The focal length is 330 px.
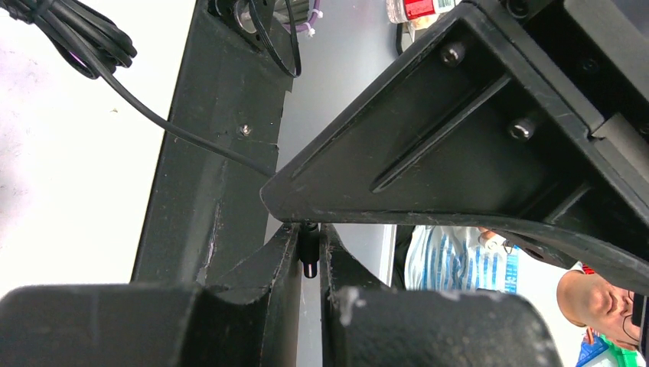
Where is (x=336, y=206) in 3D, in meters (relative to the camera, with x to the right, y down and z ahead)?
(0.004, 0.006, 0.105)

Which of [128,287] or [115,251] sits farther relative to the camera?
[115,251]

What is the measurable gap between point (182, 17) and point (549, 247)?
0.283 metres

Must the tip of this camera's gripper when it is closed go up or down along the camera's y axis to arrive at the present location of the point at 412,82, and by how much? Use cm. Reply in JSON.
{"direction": "up", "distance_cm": 4.9}

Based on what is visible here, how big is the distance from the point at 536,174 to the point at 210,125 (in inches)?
9.86

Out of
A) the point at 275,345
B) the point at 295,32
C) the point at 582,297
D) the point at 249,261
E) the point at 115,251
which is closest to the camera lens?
the point at 275,345

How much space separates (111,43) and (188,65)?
6.30 inches

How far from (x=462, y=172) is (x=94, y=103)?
0.219 meters

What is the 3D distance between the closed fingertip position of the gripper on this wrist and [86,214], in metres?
0.152

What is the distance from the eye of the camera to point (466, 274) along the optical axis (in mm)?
888

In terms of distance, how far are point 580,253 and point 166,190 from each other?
0.816 ft

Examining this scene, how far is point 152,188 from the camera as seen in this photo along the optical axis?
0.243 m

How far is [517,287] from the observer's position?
0.861m

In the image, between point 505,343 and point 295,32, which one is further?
point 295,32

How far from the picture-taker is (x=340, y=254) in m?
0.100

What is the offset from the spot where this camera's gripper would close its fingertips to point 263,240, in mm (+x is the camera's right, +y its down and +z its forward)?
(-57, 39, 199)

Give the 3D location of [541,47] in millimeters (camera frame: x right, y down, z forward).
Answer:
(63, -40, 94)

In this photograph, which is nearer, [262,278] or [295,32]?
[262,278]

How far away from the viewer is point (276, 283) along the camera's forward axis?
77 mm

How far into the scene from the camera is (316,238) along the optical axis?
0.119 meters

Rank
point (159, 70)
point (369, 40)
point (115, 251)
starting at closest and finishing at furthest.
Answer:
point (115, 251) → point (159, 70) → point (369, 40)

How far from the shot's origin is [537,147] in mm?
97

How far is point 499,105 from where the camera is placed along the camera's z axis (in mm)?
97

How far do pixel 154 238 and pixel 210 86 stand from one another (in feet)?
0.439

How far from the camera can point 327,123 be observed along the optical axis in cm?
46.1

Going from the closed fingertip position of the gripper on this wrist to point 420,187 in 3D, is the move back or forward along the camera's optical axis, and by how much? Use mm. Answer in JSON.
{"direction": "back", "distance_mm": 46}

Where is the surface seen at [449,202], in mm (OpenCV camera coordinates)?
(40, 5, 103)
